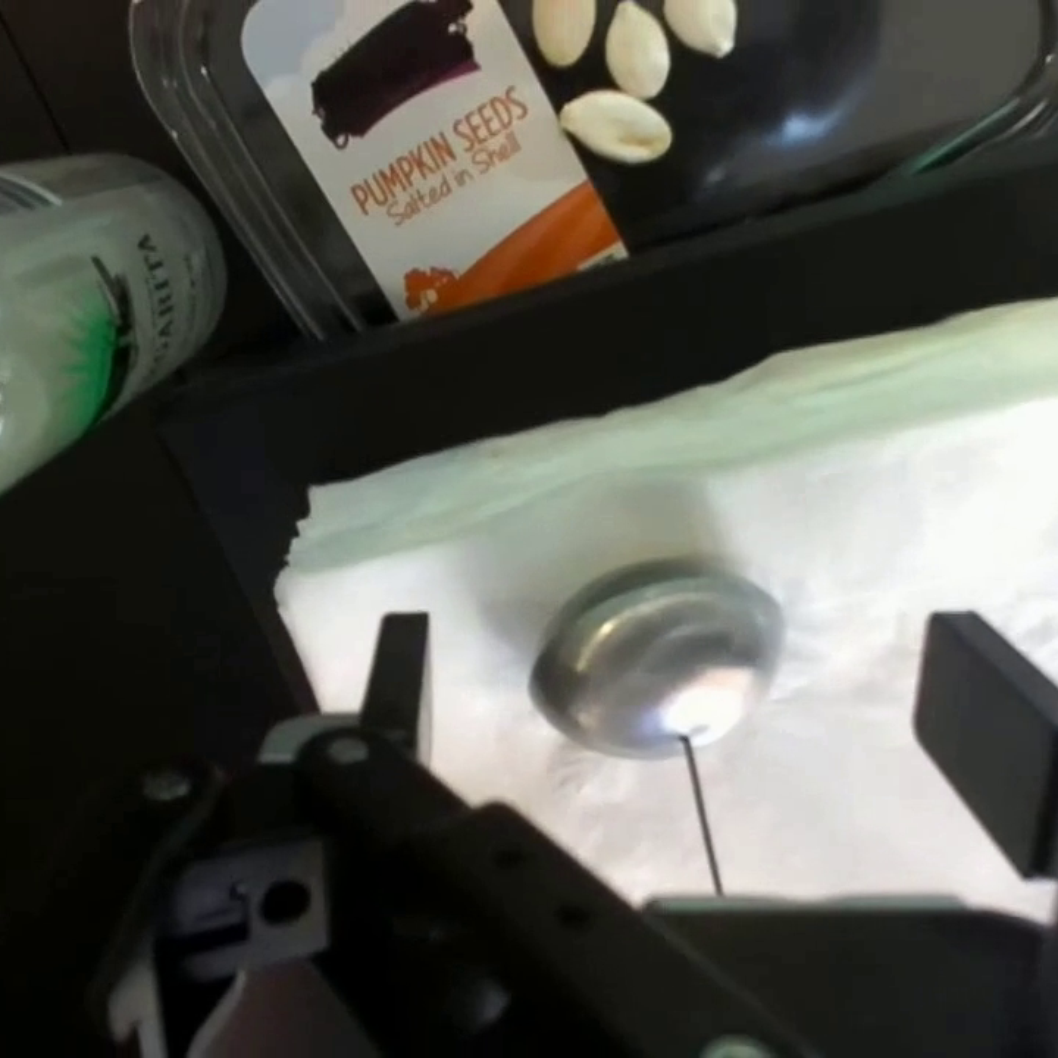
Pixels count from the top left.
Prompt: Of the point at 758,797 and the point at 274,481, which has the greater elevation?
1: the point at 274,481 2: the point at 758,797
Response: 2

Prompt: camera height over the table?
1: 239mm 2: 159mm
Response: 1

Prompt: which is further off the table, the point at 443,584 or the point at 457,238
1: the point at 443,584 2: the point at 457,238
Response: 1

